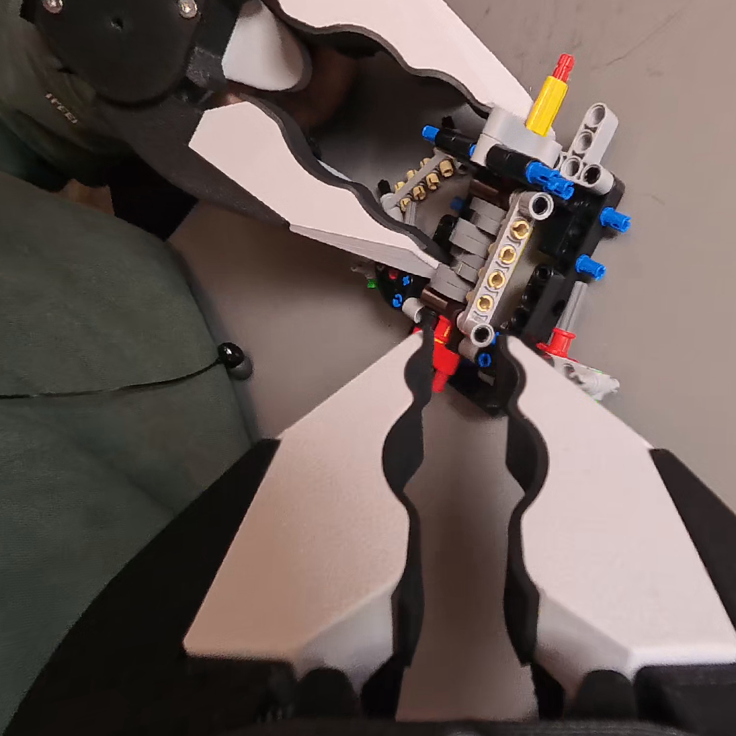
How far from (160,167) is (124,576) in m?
0.160

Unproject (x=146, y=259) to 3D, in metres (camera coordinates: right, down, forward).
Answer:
(-0.121, -0.061, 0.347)

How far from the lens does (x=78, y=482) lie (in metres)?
0.270

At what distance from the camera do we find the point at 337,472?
90mm

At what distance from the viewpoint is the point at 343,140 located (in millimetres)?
272

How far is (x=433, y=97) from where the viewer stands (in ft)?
0.752

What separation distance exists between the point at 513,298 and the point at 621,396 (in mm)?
50

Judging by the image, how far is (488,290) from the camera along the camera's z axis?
0.541ft

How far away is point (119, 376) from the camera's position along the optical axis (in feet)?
0.992

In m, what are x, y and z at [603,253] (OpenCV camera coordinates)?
(0.079, -0.037, 0.168)

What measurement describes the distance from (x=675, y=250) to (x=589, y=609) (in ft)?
0.422

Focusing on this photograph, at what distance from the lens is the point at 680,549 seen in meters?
0.067

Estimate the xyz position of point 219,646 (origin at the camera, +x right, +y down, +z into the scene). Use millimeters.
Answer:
(-16, 33, 67)

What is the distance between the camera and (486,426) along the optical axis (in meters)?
0.201

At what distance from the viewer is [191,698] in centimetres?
6.2
